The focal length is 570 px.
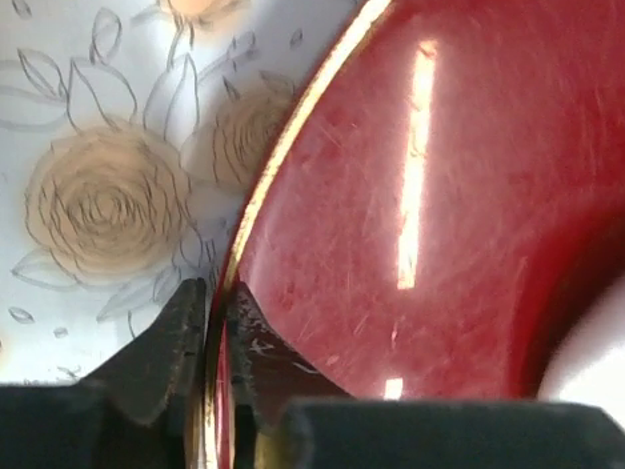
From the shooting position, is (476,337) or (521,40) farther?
(476,337)

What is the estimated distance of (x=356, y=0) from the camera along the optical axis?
0.441 feet

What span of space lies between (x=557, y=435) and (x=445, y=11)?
116 mm

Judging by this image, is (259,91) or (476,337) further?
(476,337)

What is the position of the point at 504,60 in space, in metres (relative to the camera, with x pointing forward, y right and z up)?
(0.142, 0.044, 0.041)

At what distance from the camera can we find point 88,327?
14.3cm

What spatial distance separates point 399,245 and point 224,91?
0.059 meters

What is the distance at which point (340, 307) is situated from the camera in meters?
0.152

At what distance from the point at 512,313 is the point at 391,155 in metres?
0.064

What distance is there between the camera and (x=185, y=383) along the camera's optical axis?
0.261 ft

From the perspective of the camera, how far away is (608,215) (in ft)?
0.560

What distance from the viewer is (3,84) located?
11.3 cm

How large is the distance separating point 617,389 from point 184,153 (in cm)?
13.6

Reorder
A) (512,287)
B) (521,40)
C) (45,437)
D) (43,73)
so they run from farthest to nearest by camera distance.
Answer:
(512,287), (521,40), (43,73), (45,437)

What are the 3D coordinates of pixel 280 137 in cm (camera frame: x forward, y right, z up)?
(13.7, -0.8, 2.3)

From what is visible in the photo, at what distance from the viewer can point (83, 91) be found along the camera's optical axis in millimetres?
120

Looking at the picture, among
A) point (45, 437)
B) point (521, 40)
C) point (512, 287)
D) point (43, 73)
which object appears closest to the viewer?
point (45, 437)

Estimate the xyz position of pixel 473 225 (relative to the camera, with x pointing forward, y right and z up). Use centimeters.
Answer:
(15.7, 4.1, 0.2)

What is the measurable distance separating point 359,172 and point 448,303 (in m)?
0.048

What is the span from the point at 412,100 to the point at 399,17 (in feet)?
0.062

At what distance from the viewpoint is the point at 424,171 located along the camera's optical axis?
14.6 cm

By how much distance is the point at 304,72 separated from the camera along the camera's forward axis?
5.38 inches

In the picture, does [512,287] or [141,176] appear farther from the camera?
[512,287]
